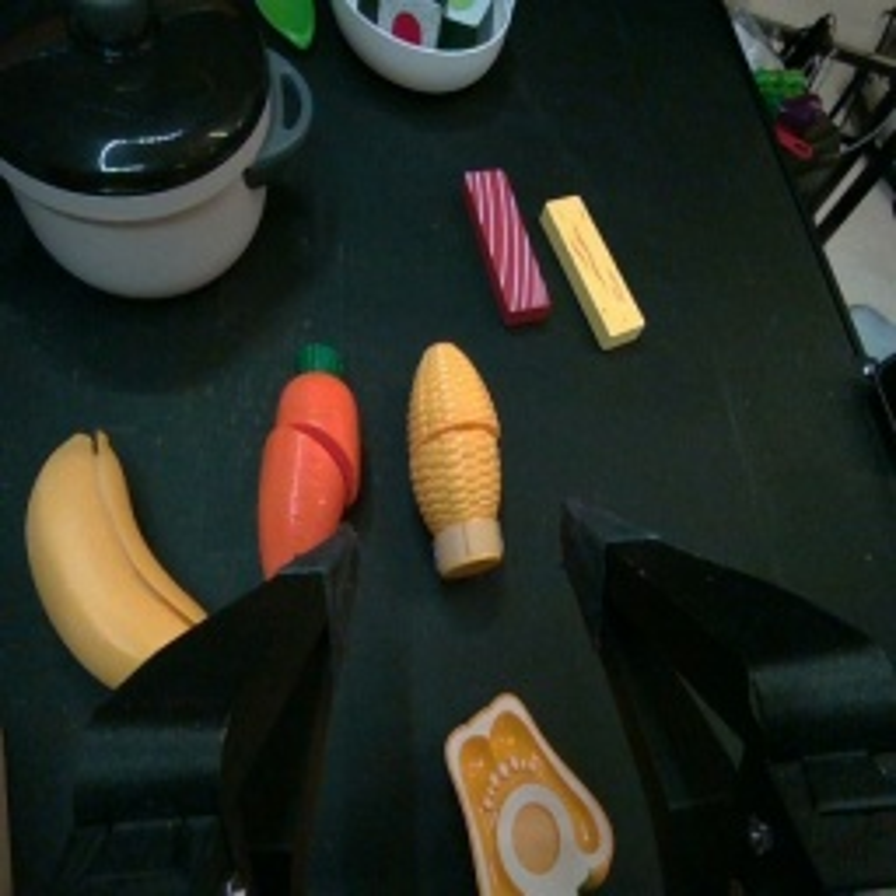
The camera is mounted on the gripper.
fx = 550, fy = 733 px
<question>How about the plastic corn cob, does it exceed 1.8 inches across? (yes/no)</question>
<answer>no</answer>
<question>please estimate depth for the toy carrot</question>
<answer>7.9 inches</answer>
